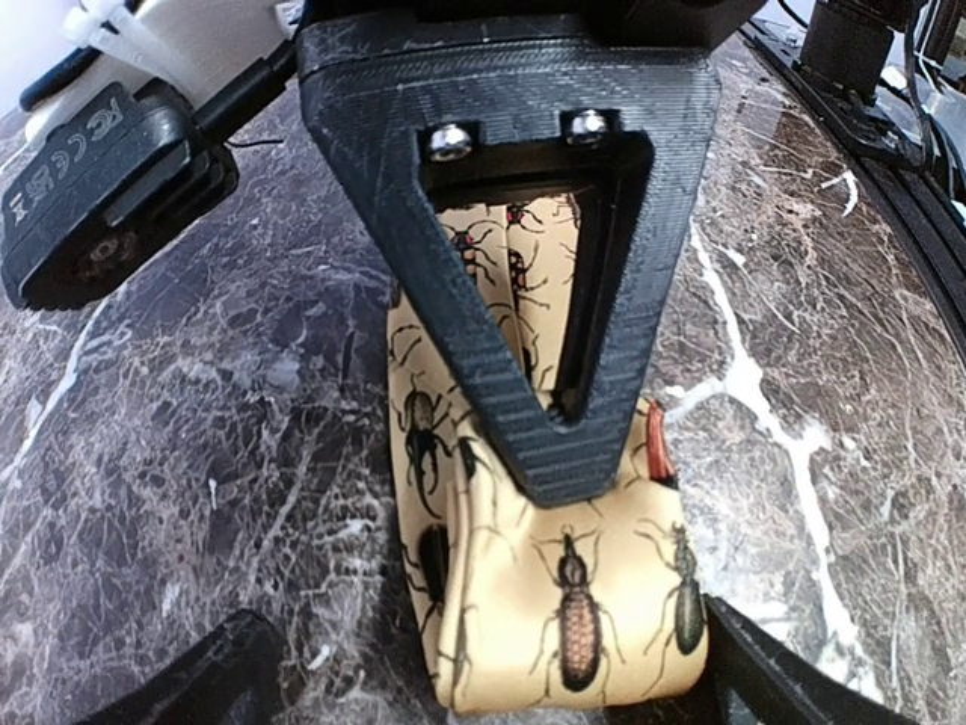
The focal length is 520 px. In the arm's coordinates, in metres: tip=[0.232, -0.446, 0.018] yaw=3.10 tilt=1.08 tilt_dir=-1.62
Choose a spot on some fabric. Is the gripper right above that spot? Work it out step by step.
Fabric: at (562, 607)
Where the gripper would land: (482, 639)
Error right in the image ≈ 0.013 m
Error up in the image ≈ 0.002 m
Image right, in the arm's axes = (cos(yaw), sin(yaw)) = (cos(3.10), sin(3.10)) = (-0.999, 0.042)
Image up, in the arm's axes = (-sin(yaw), cos(yaw)) = (-0.042, -0.999)
Move = error right × image right + error up × image up = 0.013 × (-0.999, 0.042) + 0.002 × (-0.042, -0.999) = (-0.013, -0.001) m
Target = tip + move = (0.232, -0.446) + (-0.013, -0.001) = (0.219, -0.447) m
Length of the move = √((-0.013)² + (-0.001)²) = 0.013 m
Lined up (within 0.02 m)? 0.013 < 0.02, so yes
